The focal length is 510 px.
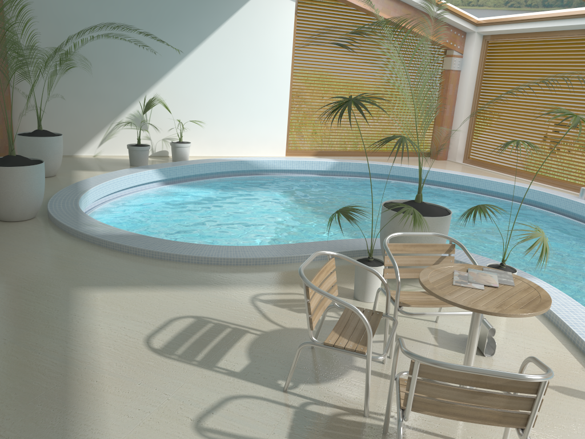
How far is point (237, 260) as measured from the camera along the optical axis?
4827 millimetres

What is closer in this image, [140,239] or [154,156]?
[140,239]

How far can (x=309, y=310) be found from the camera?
2.79m

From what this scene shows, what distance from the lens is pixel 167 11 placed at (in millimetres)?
9702

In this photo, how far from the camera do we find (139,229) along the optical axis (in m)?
6.53

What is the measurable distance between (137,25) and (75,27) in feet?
3.57

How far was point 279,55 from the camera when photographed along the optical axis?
425 inches

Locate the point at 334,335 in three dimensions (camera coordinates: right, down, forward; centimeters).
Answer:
(24, 67, 291)

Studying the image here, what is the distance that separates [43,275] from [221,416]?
243 cm

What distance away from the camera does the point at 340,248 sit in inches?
208

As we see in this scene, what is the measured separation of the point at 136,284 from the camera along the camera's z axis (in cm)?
427

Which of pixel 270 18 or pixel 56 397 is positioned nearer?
pixel 56 397

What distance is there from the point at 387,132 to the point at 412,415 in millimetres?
16079

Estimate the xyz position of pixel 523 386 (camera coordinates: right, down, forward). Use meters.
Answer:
(0.93, 0.67, 2.04)

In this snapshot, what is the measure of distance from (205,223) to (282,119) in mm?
4865

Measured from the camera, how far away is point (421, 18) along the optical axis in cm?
1147

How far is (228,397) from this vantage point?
287 centimetres

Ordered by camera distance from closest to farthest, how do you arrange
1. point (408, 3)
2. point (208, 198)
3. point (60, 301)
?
point (60, 301)
point (208, 198)
point (408, 3)

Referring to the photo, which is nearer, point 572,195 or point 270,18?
point 572,195

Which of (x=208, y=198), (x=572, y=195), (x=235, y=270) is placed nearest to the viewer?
(x=235, y=270)

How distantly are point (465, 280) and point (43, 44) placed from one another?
895cm

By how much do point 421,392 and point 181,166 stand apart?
304 inches

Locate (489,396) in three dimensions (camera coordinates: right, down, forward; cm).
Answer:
(81, 73, 208)
